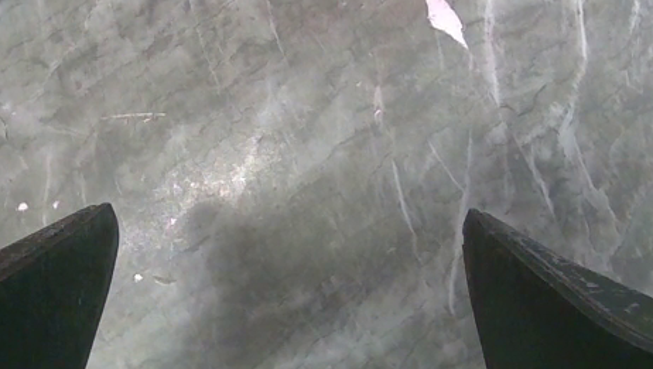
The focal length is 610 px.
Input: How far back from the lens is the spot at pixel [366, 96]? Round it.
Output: approx. 19cm
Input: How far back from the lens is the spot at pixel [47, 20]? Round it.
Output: approx. 20cm
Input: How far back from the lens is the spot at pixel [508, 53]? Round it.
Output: approx. 19cm
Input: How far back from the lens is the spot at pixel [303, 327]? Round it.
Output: approx. 19cm
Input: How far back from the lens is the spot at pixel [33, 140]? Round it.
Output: approx. 20cm
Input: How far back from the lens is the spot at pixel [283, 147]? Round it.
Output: approx. 19cm
